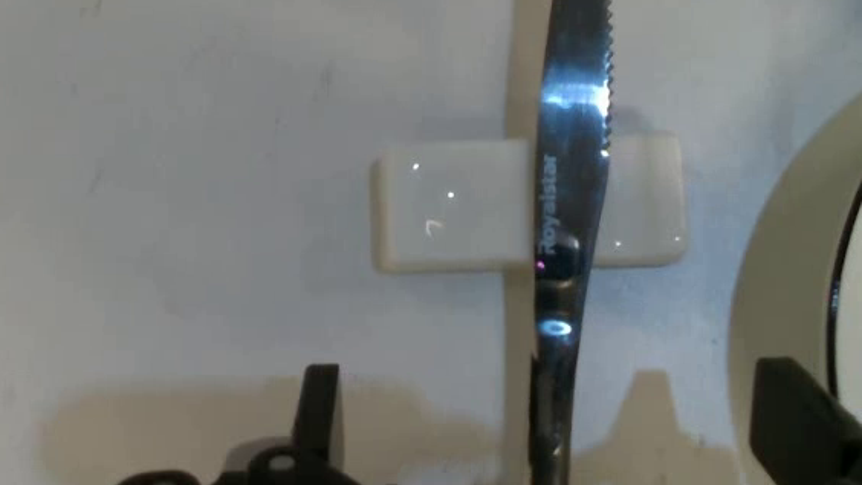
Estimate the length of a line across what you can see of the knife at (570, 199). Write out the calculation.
Actual size ≈ 1.6 cm
Opposite edges: (535, 198), (604, 200)
Size in the image = √((604 − 535)² + (200 − 198)²) = 69 px
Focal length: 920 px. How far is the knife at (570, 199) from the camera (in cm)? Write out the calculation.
Depth = focal length × actual size / size in the image = 920 × 1.6 / 69 = 21.3 cm
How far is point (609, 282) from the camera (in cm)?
23.7
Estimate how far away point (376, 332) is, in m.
0.239
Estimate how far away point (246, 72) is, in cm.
25.1
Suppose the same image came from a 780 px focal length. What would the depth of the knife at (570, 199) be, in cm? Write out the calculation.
Depth = focal length × actual size / size in the image = 780 × 1.6 / 69 = 18.1 cm
